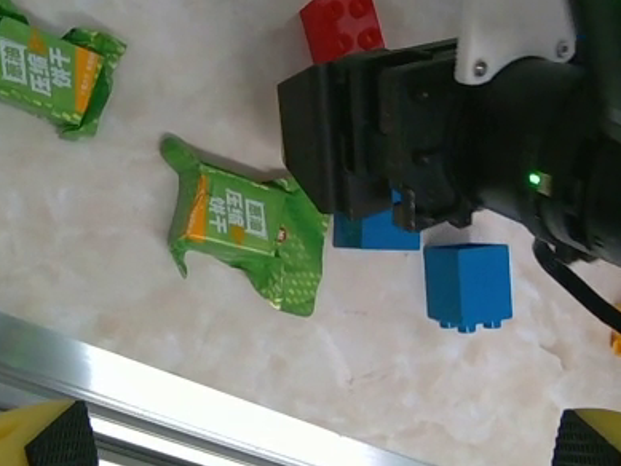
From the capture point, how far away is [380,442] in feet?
1.085

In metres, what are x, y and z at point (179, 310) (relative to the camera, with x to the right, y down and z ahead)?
(-0.060, 0.035, 0.290)

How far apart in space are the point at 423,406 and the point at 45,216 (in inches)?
8.38

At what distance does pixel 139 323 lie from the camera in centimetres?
28.3

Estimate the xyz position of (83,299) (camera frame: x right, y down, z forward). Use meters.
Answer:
(-0.098, 0.029, 0.274)

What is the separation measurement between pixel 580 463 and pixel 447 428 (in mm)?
272

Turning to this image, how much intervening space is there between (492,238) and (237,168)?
0.501 ft

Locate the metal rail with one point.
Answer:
[251, 426]

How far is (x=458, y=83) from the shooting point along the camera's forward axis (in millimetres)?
209

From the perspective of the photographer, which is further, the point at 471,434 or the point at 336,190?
the point at 471,434

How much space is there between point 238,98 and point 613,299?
0.867 ft

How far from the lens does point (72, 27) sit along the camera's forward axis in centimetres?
27.0

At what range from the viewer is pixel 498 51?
20.1 cm

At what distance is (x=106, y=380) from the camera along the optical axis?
0.918 ft

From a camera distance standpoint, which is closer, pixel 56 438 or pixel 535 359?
pixel 56 438

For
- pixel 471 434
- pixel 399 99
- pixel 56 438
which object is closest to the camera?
pixel 56 438

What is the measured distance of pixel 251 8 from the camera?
11.82 inches

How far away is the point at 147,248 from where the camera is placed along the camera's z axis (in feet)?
0.931
